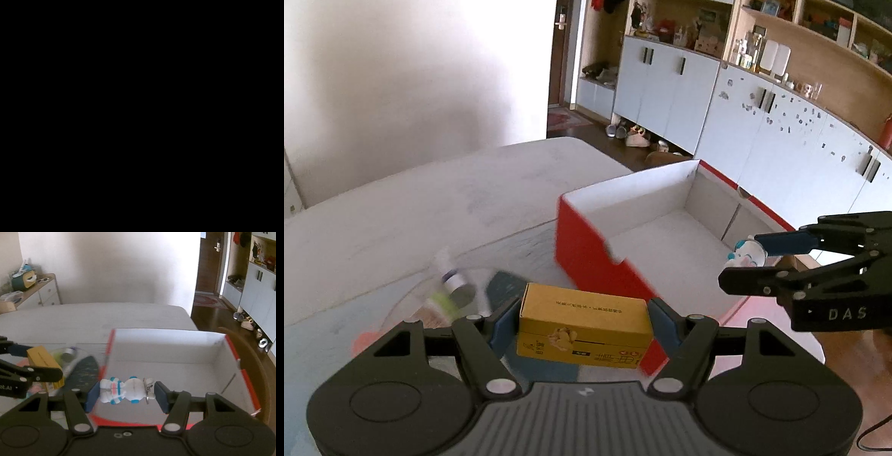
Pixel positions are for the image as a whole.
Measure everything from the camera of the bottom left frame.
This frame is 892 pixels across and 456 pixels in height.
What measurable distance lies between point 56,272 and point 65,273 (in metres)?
0.09

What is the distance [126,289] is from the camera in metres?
1.21

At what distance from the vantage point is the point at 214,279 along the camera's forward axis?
2389 millimetres

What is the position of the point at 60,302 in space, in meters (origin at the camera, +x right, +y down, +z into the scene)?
(-0.709, -0.392, 1.241)

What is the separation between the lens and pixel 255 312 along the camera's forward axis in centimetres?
158.8

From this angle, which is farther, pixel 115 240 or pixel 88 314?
pixel 115 240

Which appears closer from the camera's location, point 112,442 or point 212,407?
point 112,442

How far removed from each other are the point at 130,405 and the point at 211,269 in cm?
279.7

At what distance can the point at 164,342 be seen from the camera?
0.34 metres

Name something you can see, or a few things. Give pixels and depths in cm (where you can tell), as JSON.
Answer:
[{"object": "key ring", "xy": [125, 389]}, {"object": "red box", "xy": [168, 348], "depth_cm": 34.8}, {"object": "dresser", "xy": [43, 290], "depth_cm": 93.9}]

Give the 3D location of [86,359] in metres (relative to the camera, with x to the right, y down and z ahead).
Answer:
(-0.137, 0.040, 0.388)

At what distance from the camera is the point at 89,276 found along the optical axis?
1123mm

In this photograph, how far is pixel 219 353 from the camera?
1.126 feet

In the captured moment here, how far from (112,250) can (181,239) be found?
53.9 cm

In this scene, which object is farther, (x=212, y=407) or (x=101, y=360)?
(x=101, y=360)

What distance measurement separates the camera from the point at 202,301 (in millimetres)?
2321

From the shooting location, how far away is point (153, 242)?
957mm

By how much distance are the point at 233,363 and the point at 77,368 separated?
0.36 m
